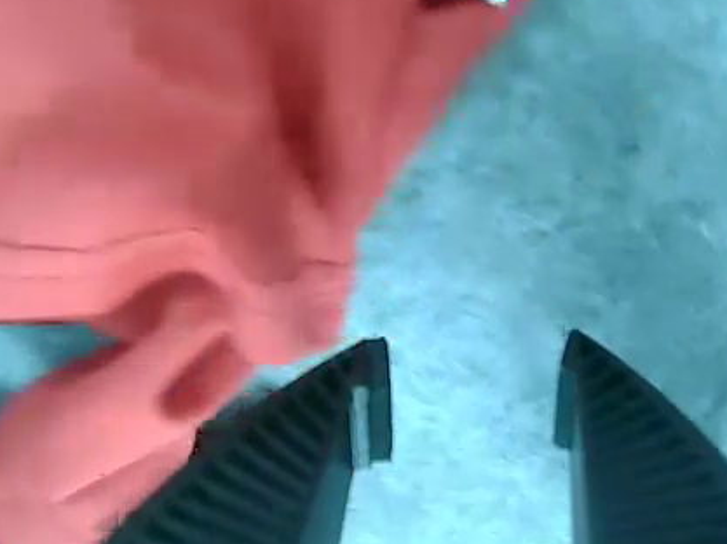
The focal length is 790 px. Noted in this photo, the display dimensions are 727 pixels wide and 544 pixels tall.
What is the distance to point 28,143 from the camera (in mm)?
138

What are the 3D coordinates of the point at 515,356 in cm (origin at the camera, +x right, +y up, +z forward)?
(3.7, -2.1, 19.5)

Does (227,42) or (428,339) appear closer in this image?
(227,42)

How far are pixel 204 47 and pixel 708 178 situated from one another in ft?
0.343

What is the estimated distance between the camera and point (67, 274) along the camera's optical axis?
150 mm

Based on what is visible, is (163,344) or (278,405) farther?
(163,344)

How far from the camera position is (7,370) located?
0.606 ft

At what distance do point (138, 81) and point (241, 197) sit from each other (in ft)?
0.088

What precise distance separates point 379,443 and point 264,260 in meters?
0.045

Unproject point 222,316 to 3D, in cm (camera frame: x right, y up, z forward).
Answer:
(-2.7, -0.8, 15.7)

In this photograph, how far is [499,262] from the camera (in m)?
0.173

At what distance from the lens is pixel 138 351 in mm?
158

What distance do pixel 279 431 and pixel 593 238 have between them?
9.1cm

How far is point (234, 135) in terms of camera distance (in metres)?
0.142

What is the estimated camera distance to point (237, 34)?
0.430 feet

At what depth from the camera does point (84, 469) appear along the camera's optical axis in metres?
0.161

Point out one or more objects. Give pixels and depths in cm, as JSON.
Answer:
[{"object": "red shirt", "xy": [145, 103], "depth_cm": 13.7}]
